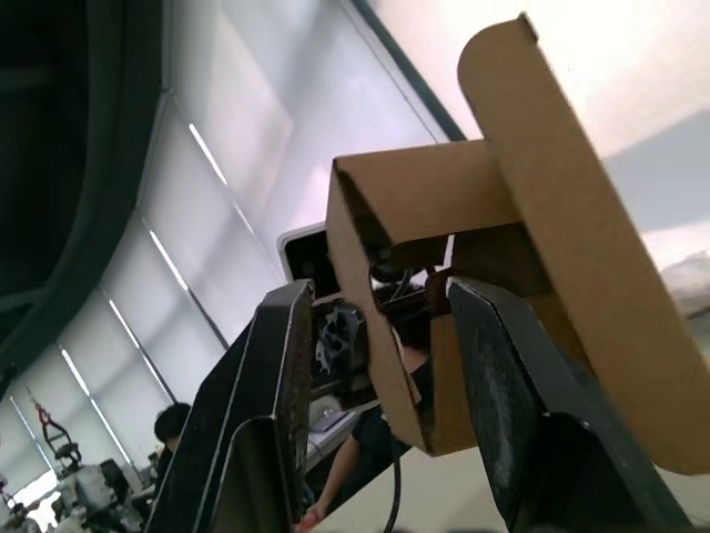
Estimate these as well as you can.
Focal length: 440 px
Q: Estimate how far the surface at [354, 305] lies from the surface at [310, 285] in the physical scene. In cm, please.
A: The distance is about 5.6 cm.
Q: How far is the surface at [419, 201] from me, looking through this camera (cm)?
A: Around 11.6 cm.
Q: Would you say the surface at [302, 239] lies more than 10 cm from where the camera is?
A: Yes
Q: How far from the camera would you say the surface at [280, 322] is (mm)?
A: Somewhere near 76 mm.
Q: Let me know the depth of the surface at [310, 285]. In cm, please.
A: It's about 9.5 cm away.
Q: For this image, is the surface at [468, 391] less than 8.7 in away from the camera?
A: Yes
